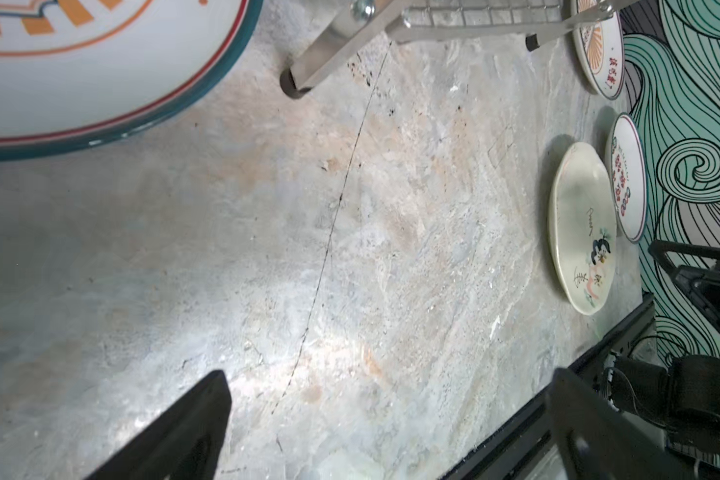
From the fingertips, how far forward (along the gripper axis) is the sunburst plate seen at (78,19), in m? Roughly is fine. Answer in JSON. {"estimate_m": 0.08}
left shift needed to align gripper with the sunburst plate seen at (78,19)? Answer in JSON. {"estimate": true}
